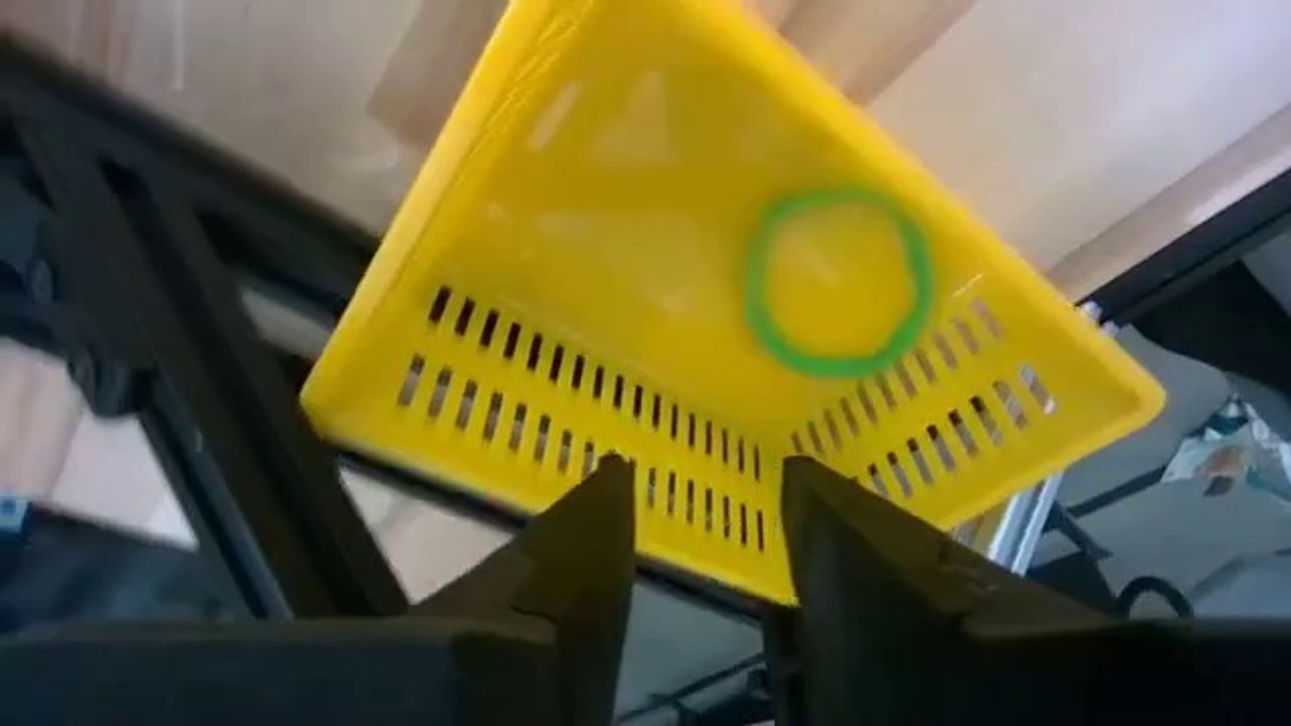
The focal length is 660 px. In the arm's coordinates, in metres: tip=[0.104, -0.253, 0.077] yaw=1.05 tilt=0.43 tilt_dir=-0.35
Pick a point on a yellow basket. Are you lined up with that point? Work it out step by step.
Yellow basket: at (608, 285)
Going straight down, the gripper lands at: (665, 217)
Offset right in the image ≈ -0.016 m
Offset up in the image ≈ -0.021 m
Image right, in the arm's axes = (cos(yaw), sin(yaw)) = (cos(1.05), sin(1.05)) = (0.498, 0.867)
Image up, in the arm's axes = (-sin(yaw), cos(yaw)) = (-0.867, 0.498)
Move = offset right × image right + offset up × image up = -0.016 × (0.498, 0.867) + (-0.021) × (-0.867, 0.498) = (0.010, -0.024) m
New position = tip + move = (0.104, -0.253) + (0.010, -0.024) = (0.114, -0.277) m
Length of the move = √(0.010² + (-0.024)²) = 0.026 m
Lined up (within 0.02 m)? 0.026 ≥ 0.02, so no
